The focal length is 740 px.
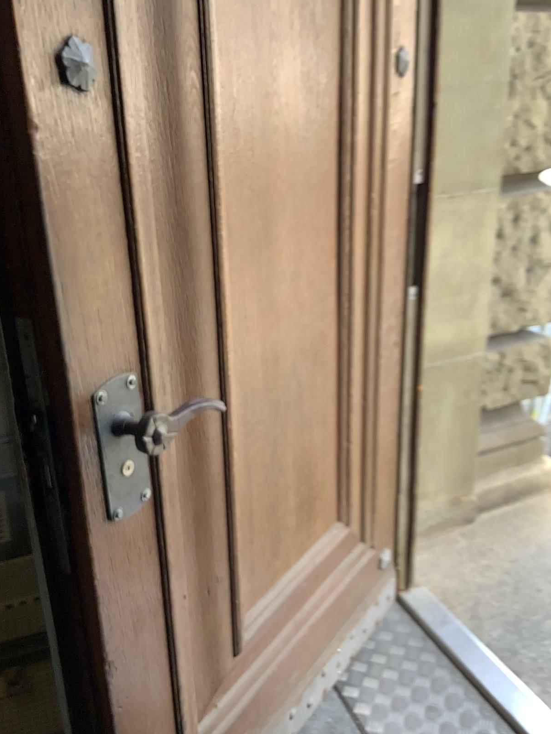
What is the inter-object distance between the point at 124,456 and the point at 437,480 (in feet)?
5.33

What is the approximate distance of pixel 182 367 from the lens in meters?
1.14

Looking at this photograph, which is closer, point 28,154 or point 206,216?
point 28,154

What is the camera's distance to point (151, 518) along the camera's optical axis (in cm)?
111

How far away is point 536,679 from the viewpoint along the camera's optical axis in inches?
75.2

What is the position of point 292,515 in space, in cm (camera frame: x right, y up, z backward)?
(4, -30, -152)

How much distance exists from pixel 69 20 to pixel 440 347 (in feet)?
5.38

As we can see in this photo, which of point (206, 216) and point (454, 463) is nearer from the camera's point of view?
point (206, 216)

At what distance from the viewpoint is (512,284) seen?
95.0 inches

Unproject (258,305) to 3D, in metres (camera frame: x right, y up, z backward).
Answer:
(-0.03, 0.10, -1.27)

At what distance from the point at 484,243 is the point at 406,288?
0.51 meters

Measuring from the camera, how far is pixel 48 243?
87 centimetres

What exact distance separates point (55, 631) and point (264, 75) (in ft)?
2.98

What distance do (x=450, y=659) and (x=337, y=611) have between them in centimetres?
39

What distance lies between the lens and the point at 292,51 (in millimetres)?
1236

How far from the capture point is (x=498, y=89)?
2.09 meters

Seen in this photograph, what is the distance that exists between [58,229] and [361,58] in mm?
821

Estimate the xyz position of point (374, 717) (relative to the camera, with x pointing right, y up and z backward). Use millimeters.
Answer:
(247, -872, -1833)

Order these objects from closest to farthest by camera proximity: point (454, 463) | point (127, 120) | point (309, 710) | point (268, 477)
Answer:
point (127, 120) < point (268, 477) < point (309, 710) < point (454, 463)

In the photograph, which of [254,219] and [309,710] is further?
[309,710]

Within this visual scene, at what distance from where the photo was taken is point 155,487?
3.60ft

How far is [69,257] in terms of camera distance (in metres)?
0.89

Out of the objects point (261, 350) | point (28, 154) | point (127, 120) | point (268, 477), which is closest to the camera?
point (28, 154)
